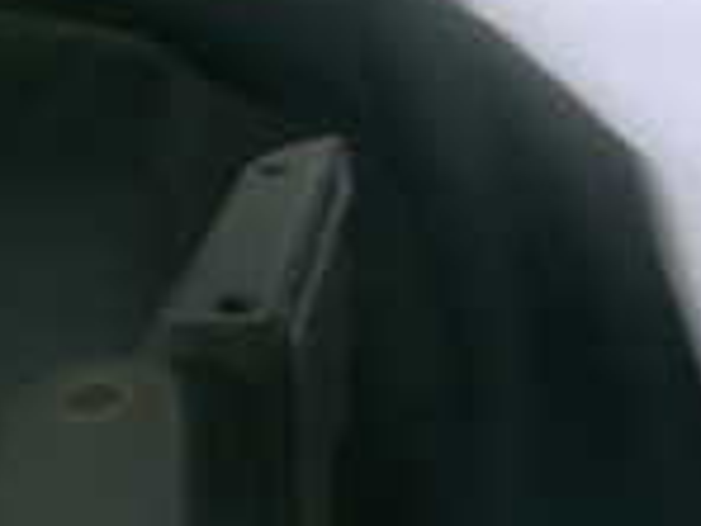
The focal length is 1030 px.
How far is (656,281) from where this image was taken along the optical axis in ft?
0.50

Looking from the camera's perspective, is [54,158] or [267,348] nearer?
[267,348]

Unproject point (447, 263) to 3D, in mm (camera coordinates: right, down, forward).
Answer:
(16, 0, 166)

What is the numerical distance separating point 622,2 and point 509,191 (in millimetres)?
41

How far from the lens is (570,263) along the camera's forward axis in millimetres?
160

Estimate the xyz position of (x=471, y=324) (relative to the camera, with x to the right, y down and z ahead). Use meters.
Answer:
(0.019, 0.009, 0.161)

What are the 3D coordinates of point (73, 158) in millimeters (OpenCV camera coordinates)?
(-50, -20, 194)

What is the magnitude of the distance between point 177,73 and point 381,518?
0.306 ft

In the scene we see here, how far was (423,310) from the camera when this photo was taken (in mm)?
165

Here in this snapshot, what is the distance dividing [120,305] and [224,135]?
3.6 cm

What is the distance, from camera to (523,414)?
14.8 centimetres

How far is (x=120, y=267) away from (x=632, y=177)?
87 millimetres

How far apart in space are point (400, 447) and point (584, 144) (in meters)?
0.06

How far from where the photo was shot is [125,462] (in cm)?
6.6

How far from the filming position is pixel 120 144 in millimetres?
193

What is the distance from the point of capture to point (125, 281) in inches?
7.06

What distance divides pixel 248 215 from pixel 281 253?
10mm

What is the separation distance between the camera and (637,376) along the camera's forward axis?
0.478 feet

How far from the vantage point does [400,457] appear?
0.509 feet
